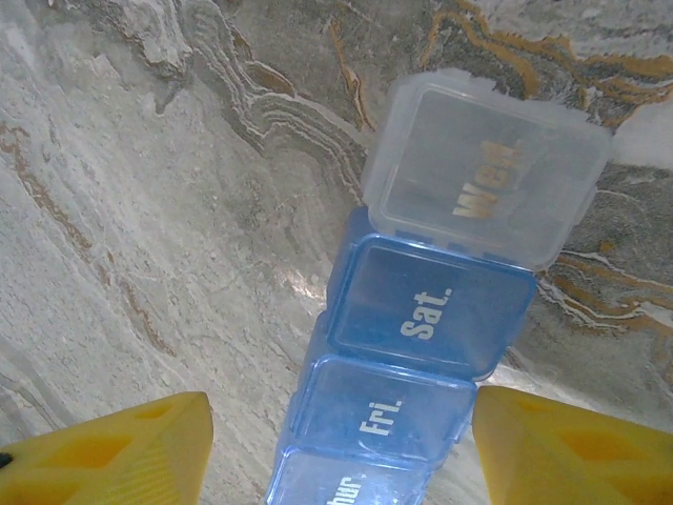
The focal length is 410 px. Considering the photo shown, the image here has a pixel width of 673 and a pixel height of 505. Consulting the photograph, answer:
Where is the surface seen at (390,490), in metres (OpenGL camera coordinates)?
(0.014, -0.064, -0.109)

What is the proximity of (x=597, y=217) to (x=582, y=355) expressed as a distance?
33 millimetres

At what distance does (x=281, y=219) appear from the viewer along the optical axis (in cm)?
12.2

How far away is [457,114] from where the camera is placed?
0.237ft

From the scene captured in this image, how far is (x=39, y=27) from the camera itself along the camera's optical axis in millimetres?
142

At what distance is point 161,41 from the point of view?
0.123 m

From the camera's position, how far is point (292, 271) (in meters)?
0.125

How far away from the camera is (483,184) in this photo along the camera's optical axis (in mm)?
76

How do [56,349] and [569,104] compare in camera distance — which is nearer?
[569,104]

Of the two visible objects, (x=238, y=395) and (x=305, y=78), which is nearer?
(x=305, y=78)

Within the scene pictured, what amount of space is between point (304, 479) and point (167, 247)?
3.47 inches

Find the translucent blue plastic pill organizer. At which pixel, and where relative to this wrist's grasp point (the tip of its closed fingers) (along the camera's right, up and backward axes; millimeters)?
[410,359], offset (15, 12, 1)

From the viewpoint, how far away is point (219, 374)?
0.493ft

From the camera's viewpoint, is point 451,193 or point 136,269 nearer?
point 451,193

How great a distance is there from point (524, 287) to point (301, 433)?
0.206ft

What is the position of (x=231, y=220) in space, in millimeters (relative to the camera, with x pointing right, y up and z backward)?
(-34, 10, -130)

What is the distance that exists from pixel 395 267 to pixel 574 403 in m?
0.061

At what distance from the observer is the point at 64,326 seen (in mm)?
184
